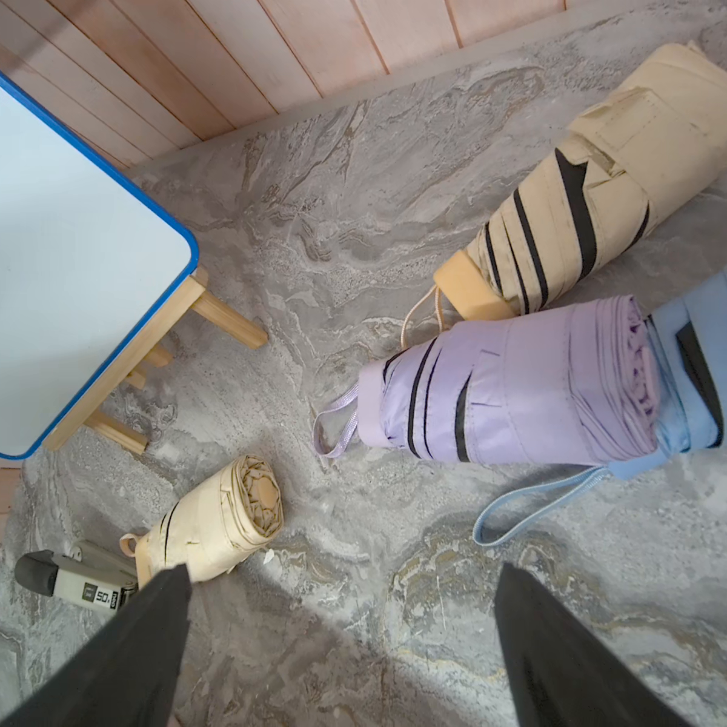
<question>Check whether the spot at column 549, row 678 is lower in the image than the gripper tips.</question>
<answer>Yes.</answer>
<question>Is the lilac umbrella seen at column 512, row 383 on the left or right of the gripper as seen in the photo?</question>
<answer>Should be right.</answer>
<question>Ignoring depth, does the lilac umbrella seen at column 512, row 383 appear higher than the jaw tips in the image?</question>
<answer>Yes.</answer>
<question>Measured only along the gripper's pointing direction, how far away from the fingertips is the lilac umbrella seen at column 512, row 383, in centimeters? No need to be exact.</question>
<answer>Close to 10cm.</answer>
